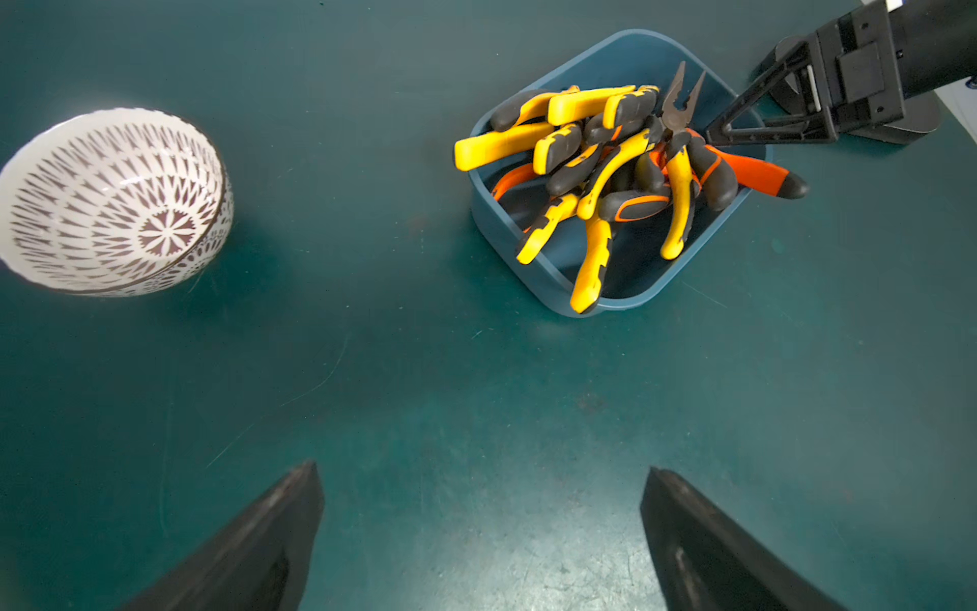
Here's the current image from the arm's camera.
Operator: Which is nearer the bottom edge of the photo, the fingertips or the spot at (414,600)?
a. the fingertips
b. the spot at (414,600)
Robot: b.
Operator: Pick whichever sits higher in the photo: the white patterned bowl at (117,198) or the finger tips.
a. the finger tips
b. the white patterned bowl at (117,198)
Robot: b.
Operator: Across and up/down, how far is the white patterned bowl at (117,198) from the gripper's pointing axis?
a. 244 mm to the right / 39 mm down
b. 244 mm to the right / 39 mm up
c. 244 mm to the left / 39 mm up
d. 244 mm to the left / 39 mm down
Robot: c.
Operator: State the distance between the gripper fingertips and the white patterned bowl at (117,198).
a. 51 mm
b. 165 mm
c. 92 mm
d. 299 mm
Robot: d.
